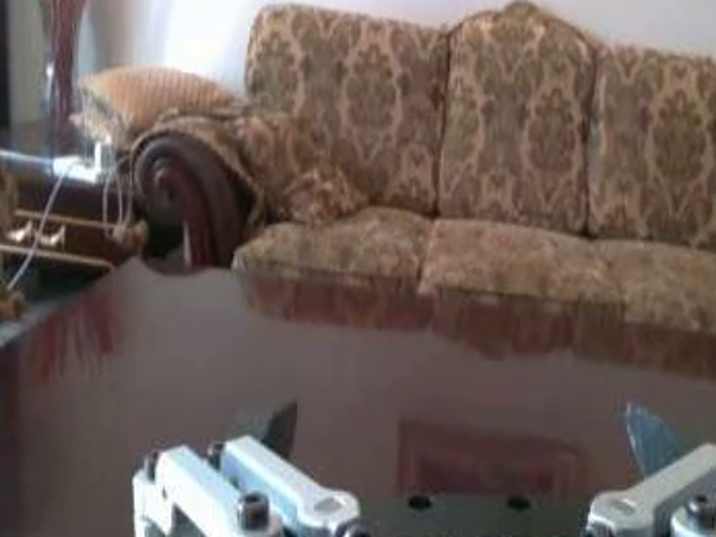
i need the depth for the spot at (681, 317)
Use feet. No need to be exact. 6
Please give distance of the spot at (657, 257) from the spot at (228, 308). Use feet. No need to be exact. 5
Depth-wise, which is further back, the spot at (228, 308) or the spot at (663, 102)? spot at (663, 102)
